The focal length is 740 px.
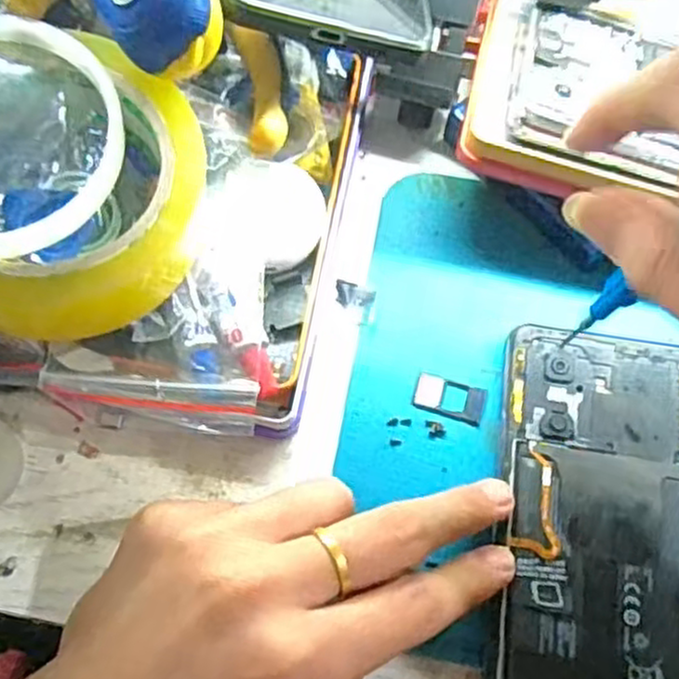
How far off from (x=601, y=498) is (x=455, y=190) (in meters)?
0.14

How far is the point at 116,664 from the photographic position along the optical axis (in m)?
0.21

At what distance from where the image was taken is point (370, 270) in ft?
1.03

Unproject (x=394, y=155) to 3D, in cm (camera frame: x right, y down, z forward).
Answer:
(2.4, -8.2, 34.3)

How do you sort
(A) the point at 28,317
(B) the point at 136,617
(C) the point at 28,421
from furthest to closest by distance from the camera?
(C) the point at 28,421, (A) the point at 28,317, (B) the point at 136,617

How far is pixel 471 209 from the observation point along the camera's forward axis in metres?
0.33

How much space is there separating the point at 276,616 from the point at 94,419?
0.12m

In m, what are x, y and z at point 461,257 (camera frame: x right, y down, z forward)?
(0.051, -0.034, 0.322)

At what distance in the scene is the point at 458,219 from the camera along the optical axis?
1.076ft

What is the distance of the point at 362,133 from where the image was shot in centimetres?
34.0

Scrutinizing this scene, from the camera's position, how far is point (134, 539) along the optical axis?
0.23m

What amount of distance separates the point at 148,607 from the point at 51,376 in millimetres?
97

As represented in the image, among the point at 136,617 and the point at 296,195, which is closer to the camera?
the point at 136,617

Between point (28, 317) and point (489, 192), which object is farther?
point (489, 192)

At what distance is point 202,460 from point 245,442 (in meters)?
0.02

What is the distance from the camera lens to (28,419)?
0.28 metres

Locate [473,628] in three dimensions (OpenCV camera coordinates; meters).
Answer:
(0.047, 0.103, 0.260)

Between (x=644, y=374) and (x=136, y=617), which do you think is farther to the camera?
(x=644, y=374)

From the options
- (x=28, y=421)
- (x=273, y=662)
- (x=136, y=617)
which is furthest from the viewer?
(x=28, y=421)

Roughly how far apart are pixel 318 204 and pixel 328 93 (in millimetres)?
60

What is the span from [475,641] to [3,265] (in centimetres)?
20.1

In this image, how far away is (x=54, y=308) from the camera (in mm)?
252

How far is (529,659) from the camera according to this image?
248 millimetres
